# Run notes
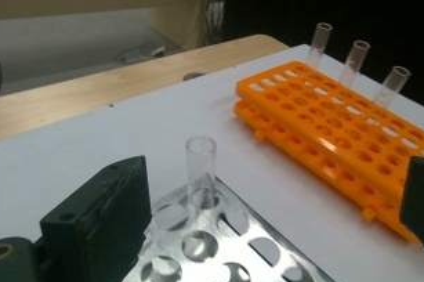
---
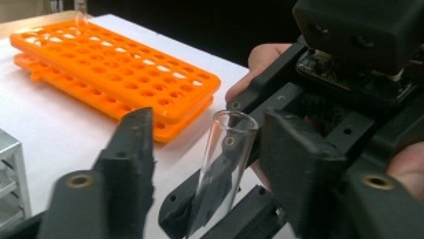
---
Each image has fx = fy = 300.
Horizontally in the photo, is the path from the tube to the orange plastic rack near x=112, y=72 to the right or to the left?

left

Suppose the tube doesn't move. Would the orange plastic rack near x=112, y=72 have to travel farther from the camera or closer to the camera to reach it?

closer

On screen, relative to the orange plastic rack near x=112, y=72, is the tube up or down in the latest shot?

down

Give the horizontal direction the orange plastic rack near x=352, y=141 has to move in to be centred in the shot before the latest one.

left

